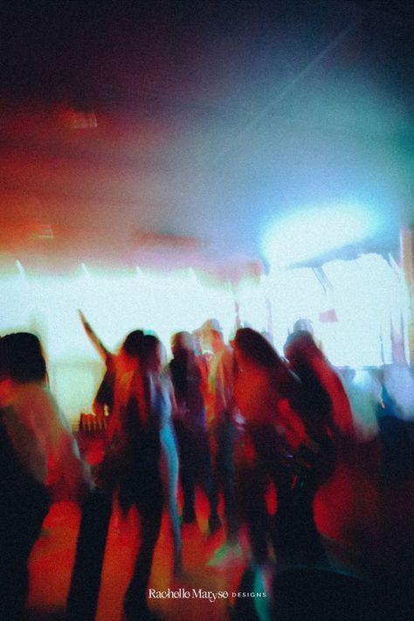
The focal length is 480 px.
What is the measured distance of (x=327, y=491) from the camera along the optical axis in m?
5.13

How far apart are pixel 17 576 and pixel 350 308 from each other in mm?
5308

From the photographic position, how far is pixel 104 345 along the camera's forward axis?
3.98 m

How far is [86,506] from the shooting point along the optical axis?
2.22 m

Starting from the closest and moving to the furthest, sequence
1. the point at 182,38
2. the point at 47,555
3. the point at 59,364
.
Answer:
the point at 182,38, the point at 47,555, the point at 59,364

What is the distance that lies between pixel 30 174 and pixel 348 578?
168 inches

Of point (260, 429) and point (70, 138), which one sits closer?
point (260, 429)

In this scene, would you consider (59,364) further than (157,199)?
Yes

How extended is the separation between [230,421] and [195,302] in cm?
419

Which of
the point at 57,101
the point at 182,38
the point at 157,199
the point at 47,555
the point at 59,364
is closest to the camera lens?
the point at 182,38

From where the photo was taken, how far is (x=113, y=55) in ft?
8.96

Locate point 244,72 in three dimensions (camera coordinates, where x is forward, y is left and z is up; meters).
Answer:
(2.97, -0.24, 1.47)

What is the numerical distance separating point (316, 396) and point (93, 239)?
4439 millimetres

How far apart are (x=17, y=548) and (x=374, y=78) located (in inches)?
129

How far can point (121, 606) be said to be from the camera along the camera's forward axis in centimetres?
297

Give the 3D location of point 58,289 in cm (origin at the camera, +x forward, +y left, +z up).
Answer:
(770, 239, 34)

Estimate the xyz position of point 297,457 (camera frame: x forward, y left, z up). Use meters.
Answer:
(2.90, -0.55, -0.89)

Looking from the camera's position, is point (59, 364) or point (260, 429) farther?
point (59, 364)

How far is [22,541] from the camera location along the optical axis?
6.91 feet

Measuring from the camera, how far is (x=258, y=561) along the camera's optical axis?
2893 mm

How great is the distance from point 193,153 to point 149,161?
40 centimetres

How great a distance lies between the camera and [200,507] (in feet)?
15.4

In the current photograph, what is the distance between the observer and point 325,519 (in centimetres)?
444
